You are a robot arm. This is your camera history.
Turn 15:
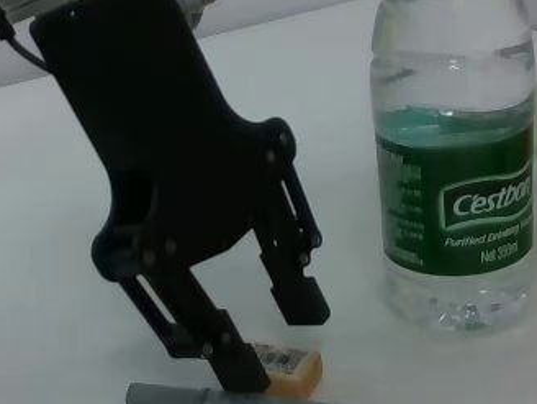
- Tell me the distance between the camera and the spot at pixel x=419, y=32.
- Somewhere near 36.5 cm.
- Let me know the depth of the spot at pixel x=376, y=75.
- About 38.3 cm from the camera.
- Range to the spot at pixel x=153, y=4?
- 30.7 cm or so.
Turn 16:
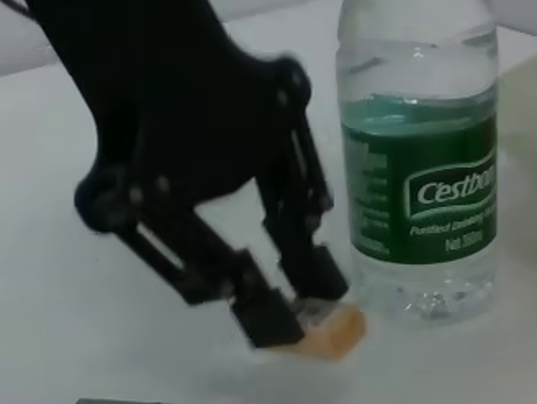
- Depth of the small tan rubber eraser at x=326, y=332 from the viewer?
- It's 32.7 cm away.
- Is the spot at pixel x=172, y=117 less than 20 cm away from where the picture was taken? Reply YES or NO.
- NO
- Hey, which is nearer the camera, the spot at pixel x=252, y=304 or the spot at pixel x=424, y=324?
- The spot at pixel x=252, y=304 is closer to the camera.
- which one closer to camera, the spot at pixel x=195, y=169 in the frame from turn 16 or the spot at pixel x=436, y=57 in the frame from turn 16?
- The spot at pixel x=195, y=169 in the frame from turn 16 sits closer.
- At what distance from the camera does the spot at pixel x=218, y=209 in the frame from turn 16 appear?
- 54.4 cm, roughly.
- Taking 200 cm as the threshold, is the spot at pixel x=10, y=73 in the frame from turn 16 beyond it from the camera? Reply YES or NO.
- NO
